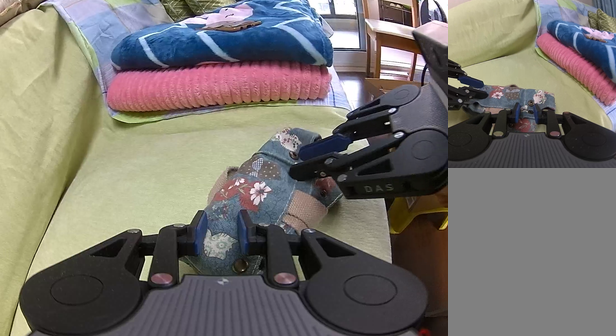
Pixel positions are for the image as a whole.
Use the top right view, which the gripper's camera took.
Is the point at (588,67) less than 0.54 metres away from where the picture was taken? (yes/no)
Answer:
yes
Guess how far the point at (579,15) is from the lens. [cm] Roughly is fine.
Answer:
around 50 centimetres
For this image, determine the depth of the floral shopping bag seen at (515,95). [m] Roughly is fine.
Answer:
around 0.18 metres
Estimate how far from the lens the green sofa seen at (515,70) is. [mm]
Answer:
around 379 millimetres
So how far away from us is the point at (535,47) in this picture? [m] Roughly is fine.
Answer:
around 0.54 metres
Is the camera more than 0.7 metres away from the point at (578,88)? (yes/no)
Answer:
no
